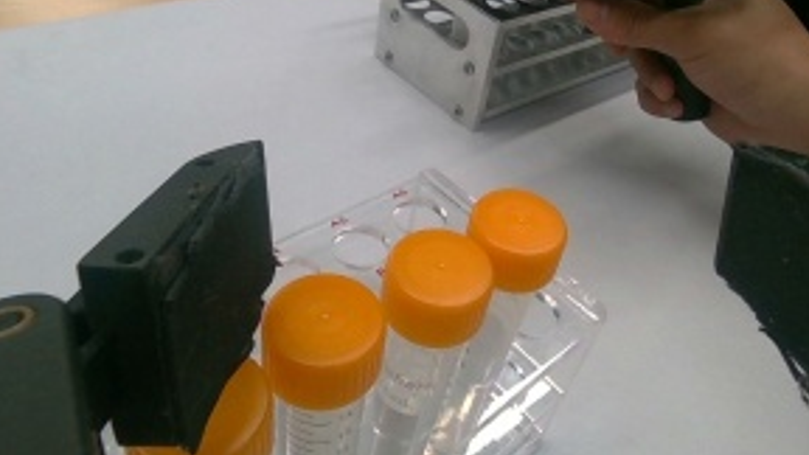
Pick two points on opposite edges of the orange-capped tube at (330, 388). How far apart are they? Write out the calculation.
Physical span ≈ 1.5 cm
Opposite edges: (273, 388), (369, 388)
Span in pixels = 369 - 273 = 96 px
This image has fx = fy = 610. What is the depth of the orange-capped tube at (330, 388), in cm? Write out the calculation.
Distance from the camera = focal length * physical span / span in pixels = 610 * 1.5 / 96 = 9.5 cm
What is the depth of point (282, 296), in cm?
9.9
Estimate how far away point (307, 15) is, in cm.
45.3
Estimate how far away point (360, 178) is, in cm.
31.9
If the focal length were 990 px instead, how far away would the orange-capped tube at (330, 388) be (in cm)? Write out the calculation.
Distance from the camera = focal length * physical span / span in pixels = 990 * 1.5 / 96 = 15.5 cm
